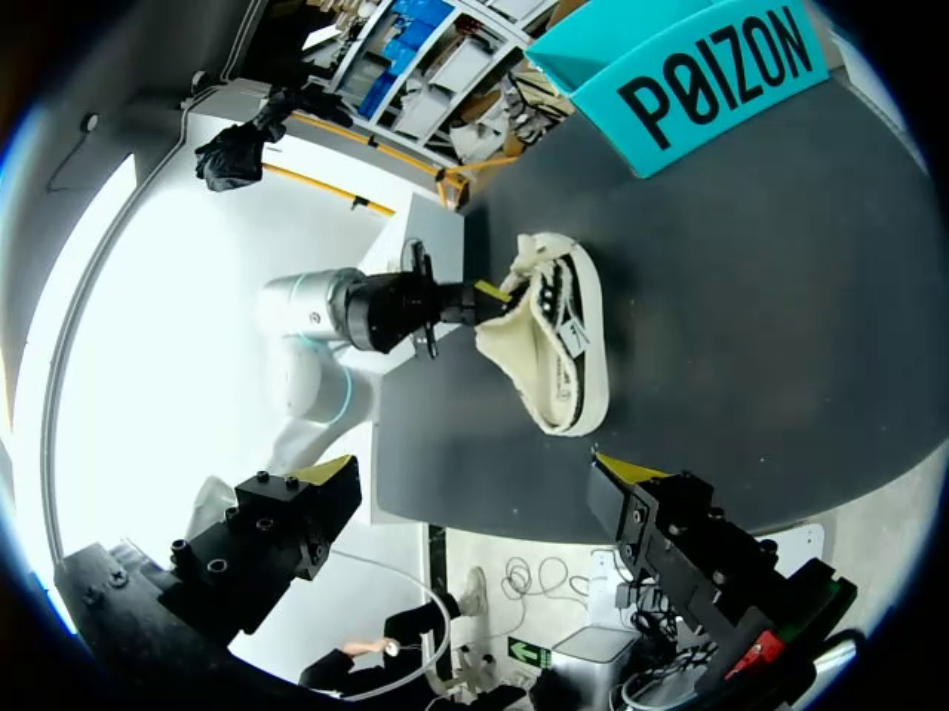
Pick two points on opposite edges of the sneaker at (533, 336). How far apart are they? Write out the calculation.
Physical span ≈ 13.9 cm
Edge pixels: (476, 341), (603, 331)
Span in pixels = sqrt((603 - 476)^2 + (341 - 331)^2) = 127 px
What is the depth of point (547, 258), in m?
0.331
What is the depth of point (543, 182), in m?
0.483
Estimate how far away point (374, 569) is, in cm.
136.8
